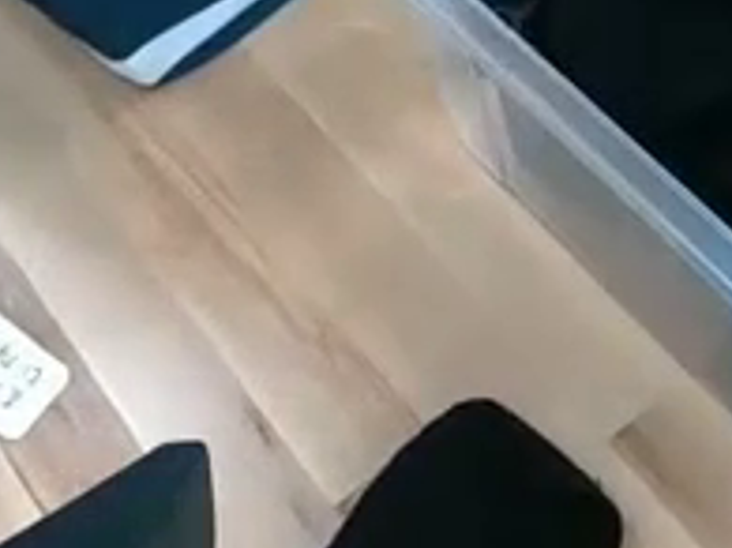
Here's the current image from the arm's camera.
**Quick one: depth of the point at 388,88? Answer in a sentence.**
I'd say 52.9 centimetres.

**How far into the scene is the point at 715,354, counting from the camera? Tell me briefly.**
Roughly 40.1 centimetres from the viewpoint.

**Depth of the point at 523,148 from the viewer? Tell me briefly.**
44.0 centimetres, roughly.

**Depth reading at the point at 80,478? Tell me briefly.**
About 47.0 centimetres from the camera.

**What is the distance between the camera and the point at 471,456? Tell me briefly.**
42.7 centimetres.

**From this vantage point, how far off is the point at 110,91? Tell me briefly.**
55.9 centimetres or so.

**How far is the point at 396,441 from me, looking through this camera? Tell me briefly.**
Roughly 45.3 centimetres.

